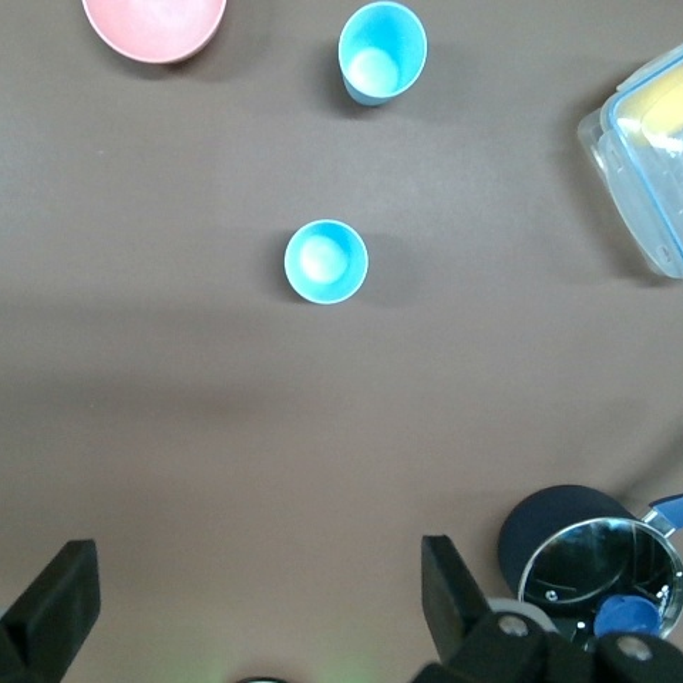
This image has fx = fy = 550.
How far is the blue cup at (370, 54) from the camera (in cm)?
49.4
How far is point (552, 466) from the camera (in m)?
0.626
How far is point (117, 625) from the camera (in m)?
0.683
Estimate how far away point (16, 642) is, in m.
0.111
